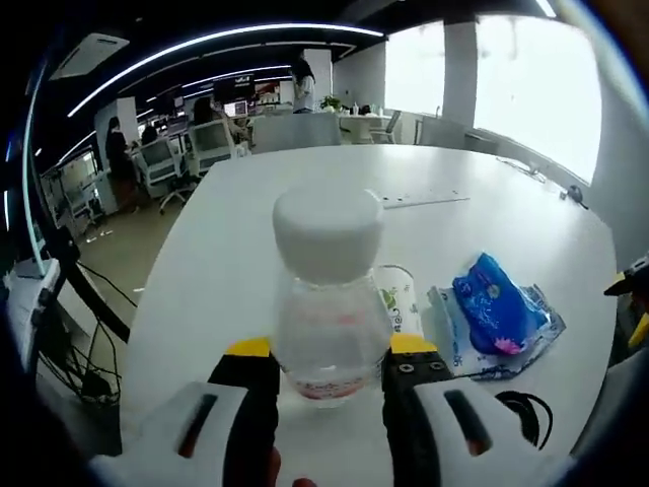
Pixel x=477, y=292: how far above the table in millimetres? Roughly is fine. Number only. 27
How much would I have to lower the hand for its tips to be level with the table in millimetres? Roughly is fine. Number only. 86
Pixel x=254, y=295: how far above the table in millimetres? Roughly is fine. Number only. 0
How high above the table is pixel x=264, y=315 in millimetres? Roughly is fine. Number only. 0
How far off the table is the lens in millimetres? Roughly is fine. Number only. 201
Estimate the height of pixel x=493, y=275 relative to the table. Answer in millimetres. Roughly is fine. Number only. 45
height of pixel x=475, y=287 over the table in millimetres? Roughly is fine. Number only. 29
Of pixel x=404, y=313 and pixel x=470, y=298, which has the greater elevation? pixel x=404, y=313
